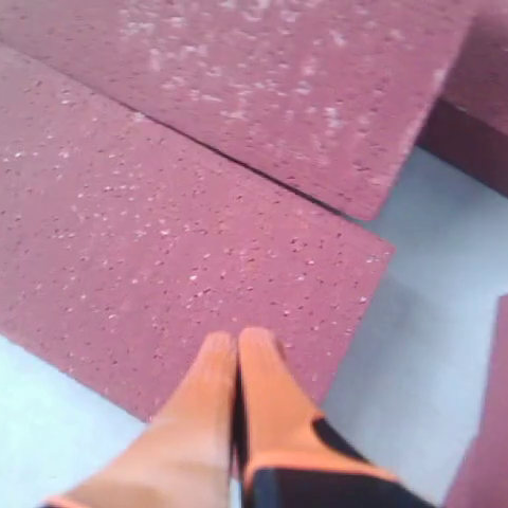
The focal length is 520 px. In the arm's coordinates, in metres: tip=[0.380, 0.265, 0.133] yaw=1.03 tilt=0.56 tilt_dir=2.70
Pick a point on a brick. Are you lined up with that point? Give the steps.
Brick: at (73, 222)
Going straight down, the gripper lands at: (250, 355)
Offset right in the picture: about -0.079 m
Offset up in the picture: about 0.055 m
Picture right, in the arm's axes = (cos(yaw), sin(yaw)) = (cos(1.03), sin(1.03)) = (0.515, 0.857)
Picture up, in the arm's axes = (-sin(yaw), cos(yaw)) = (-0.857, 0.515)
Move = offset right * picture right + offset up * picture up = -0.079 * (0.515, 0.857) + 0.055 * (-0.857, 0.515) = (-0.088, -0.039) m
Goal = tip + move = (0.380, 0.265) + (-0.088, -0.039) = (0.292, 0.226) m
Distance to move = sqrt((-0.088)^2 + (-0.039)^2) = 0.096 m
Lined up (within 0.02 m)? 0.096 >= 0.02, so no
